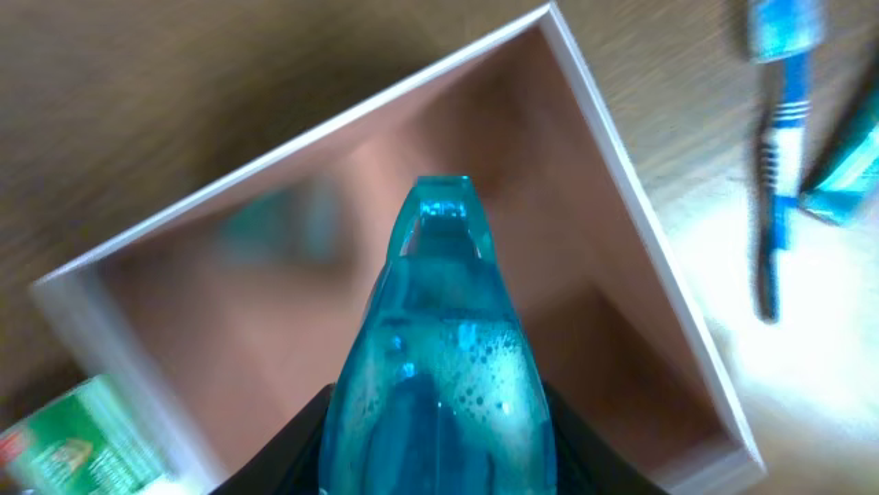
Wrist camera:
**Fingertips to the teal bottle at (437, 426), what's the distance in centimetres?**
3.1

